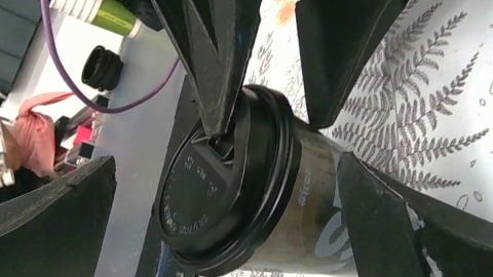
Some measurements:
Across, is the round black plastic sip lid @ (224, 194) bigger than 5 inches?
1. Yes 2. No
2.

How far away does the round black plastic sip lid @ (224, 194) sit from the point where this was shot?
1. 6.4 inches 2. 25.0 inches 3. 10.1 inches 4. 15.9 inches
1.

